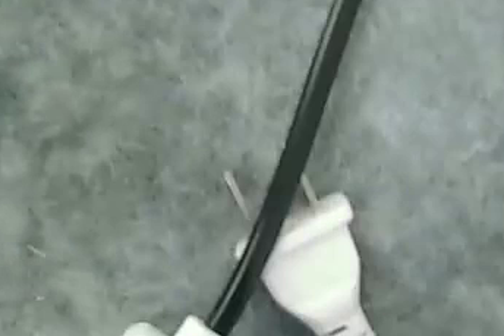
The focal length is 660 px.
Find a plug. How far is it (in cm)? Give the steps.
Pixel: (311, 276)
Endpoints: (275, 299), (359, 279)
Size in pixels = sqrt((359 - 275)^2 + (299 - 279)^2) = 86 px
Real size: about 1.7 cm
Distance = focal length * real size / size in pixels = 660 * 1.7 / 86 = 13.0 cm
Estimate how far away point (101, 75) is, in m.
0.132
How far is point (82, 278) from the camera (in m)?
0.138
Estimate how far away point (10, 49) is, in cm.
13.0
